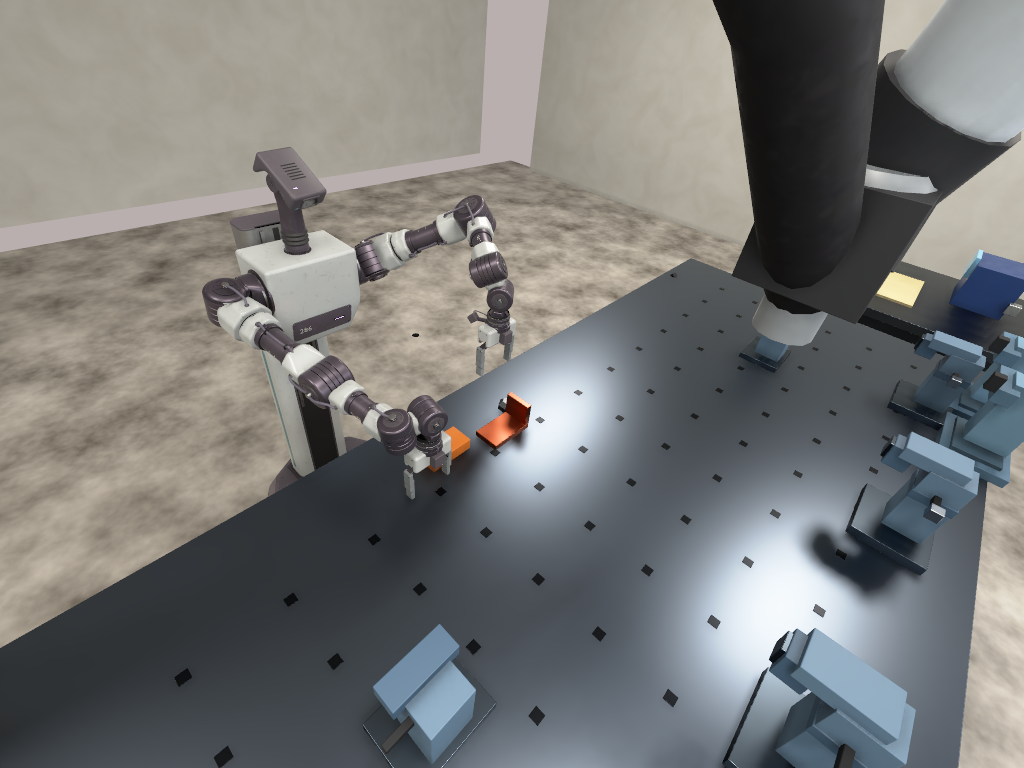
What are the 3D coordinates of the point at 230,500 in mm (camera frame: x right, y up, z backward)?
(-1243, -514, -2079)

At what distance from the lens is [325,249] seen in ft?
4.236

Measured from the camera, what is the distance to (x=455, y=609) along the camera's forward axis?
0.966m

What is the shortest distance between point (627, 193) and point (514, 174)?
1607 mm

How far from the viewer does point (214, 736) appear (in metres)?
0.769

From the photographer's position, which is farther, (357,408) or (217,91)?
(217,91)

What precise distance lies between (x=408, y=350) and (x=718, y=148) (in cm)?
406.1

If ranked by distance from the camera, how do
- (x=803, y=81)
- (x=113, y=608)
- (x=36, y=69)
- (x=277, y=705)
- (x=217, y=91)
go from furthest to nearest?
(x=217, y=91)
(x=36, y=69)
(x=113, y=608)
(x=277, y=705)
(x=803, y=81)

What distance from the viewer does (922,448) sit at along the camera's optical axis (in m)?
1.110

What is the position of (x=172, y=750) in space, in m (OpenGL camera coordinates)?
(-0.541, -0.584, -0.750)

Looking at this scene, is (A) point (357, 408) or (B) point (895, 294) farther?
(B) point (895, 294)

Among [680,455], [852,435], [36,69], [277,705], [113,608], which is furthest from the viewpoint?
[36,69]

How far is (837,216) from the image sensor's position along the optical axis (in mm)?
686

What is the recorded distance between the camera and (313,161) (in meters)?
5.376

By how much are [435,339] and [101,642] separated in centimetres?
247.5

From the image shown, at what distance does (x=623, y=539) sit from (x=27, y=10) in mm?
5332

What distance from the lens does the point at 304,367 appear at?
108.8 cm

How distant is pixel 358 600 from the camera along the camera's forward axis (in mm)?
960

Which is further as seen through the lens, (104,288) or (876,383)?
(104,288)

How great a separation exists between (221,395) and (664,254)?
405.2 centimetres

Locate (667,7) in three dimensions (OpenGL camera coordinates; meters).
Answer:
(1.555, 3.765, -4.710)

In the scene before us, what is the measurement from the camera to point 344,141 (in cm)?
552.6

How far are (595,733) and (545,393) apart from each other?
0.916 metres
